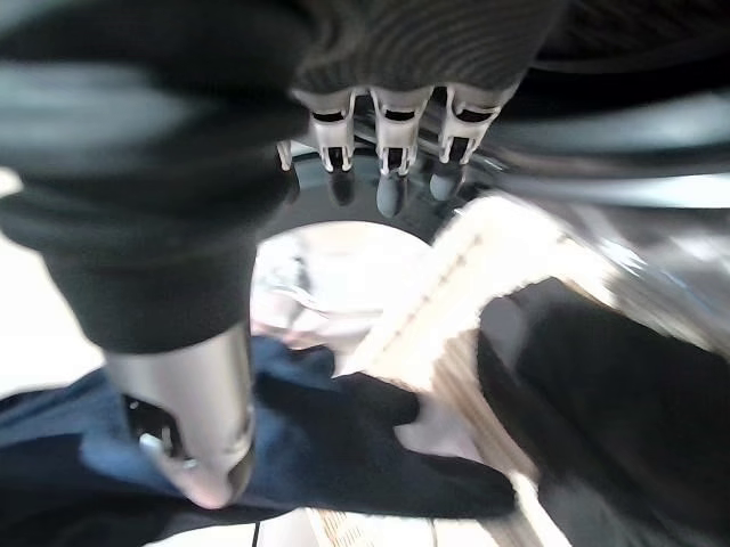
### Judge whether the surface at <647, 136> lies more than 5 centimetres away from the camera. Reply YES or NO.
YES.

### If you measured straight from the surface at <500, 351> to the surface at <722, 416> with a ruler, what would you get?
11.5 centimetres.

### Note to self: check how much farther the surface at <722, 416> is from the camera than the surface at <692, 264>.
2.7 centimetres.

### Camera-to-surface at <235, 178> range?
5.5 centimetres.

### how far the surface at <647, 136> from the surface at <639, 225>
4.3 centimetres.

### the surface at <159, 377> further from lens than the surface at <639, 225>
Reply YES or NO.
NO.

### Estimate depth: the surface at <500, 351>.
25.9 centimetres.

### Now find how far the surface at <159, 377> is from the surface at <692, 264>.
18.7 centimetres.

